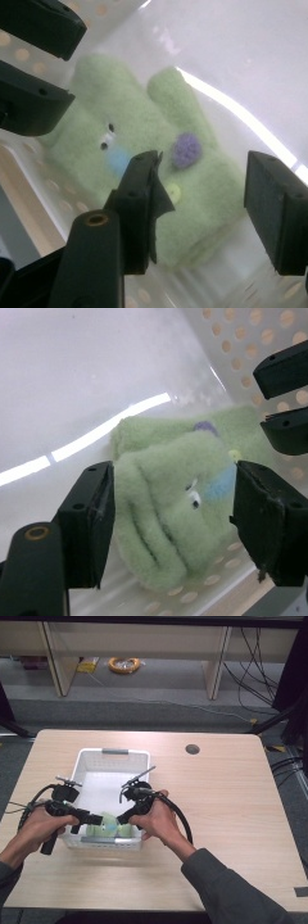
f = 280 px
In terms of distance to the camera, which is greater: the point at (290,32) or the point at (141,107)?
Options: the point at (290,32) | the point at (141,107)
the point at (290,32)
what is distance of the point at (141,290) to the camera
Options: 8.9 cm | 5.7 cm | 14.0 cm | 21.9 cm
14.0 cm
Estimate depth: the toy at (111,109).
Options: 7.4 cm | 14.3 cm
14.3 cm
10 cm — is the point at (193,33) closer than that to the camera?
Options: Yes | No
No
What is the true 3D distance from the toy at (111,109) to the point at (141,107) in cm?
1.6 cm
